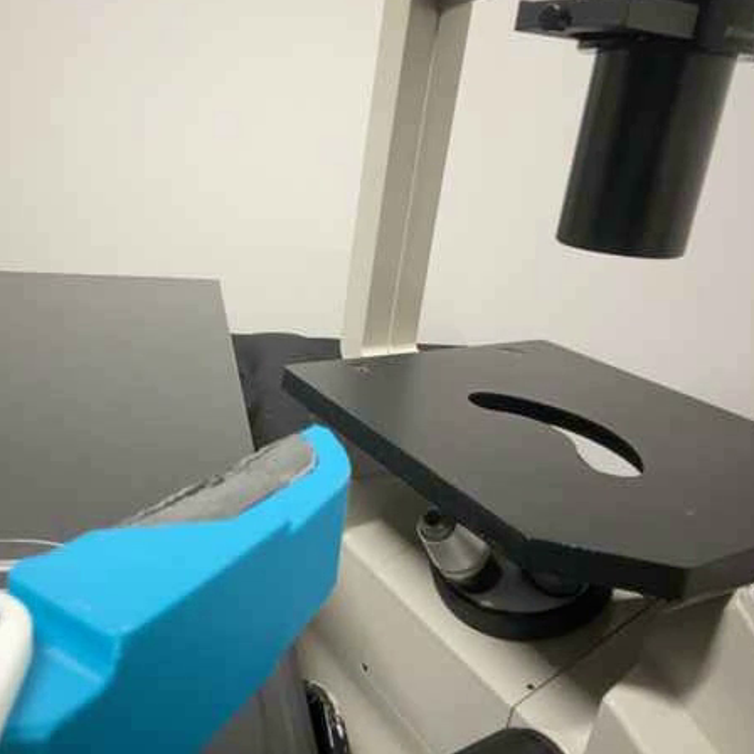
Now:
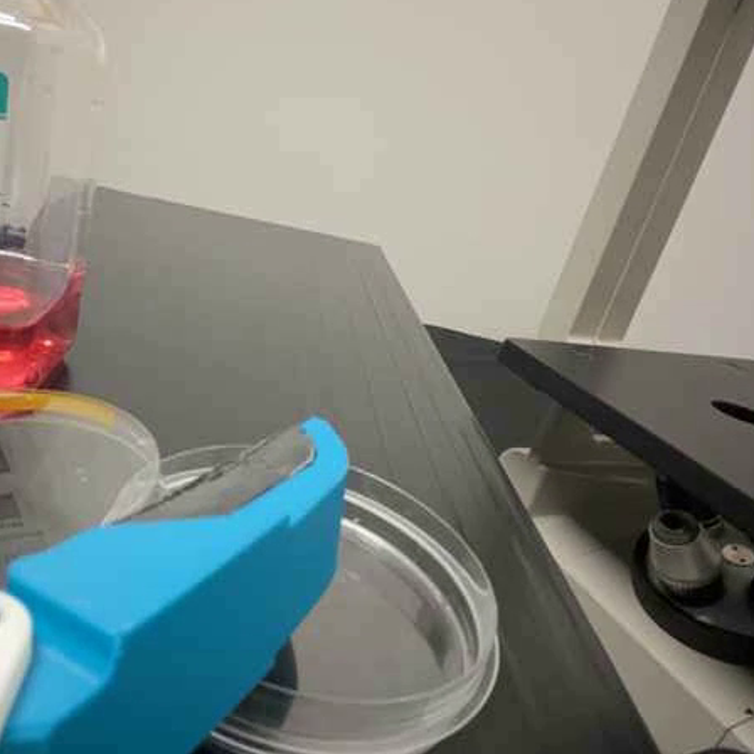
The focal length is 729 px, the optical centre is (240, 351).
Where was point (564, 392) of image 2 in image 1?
[329, 413]
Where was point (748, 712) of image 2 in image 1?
[529, 688]
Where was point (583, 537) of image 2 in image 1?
[394, 540]
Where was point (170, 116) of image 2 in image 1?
[21, 181]
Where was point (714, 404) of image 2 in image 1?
[471, 397]
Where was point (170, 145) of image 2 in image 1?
[27, 208]
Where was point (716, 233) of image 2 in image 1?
[554, 210]
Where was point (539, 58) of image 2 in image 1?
[362, 74]
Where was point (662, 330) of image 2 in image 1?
[526, 307]
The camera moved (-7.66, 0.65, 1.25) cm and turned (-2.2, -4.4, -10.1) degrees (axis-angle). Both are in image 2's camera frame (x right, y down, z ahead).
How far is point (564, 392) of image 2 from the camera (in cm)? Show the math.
In image 1: (329, 413)
Lens distortion: small
Without the rotation = (329, 413) rotated by (2.2, 4.4, 10.1) degrees = (376, 405)
Disparity in x = 376 − 564 = -188 px
Pixels from centre = 376 − 240 = 136 px
Depth = (focal length × move right − pixels from centre × move ahead) ÷ disparity = (729 × (-7.66) − 136 × 1.25) ÷ (-188) = (-5584.14 − 170) ÷ (-188) = -5754.14 ÷ (-188) = 30.6 cm
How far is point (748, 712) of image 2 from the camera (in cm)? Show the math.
In image 1: (529, 688)
Lens distortion: small
Without the rotation = (529, 688) rotated by (2.2, 4.4, 10.1) degrees = (527, 715)
Disparity in x = 527 − 748 = -221 px
Pixels from centre = 527 − 240 = 287 px
Depth = (focal length × move right − pixels from centre × move ahead) ÷ disparity = (729 × (-7.66) − 287 × 1.25) ÷ (-221) = (-5584.14 − 358.75) ÷ (-221) = -5942.89 ÷ (-221) = 26.9 cm
